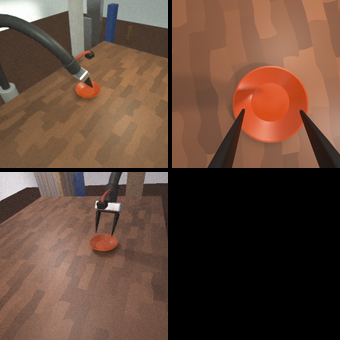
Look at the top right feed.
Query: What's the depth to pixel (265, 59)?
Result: Judging by eye, pixel (265, 59) is 20.8 centimeters from the camera.
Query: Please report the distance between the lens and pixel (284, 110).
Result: From the lens, pixel (284, 110) is about 19.3 centimeters away.
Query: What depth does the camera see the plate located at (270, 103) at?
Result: The plate located at (270, 103) has a depth from the camera of 19.6 centimeters.
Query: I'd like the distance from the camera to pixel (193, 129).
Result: The depth of pixel (193, 129) is 21.2 centimeters.
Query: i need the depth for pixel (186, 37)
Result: From the lens, pixel (186, 37) is about 22.9 centimeters away.
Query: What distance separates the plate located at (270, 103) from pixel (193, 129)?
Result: The direct distance between the plate located at (270, 103) and pixel (193, 129) works out to 16.8 centimeters.
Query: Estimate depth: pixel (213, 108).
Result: Pixel (213, 108) is at a depth of 21.2 centimeters.
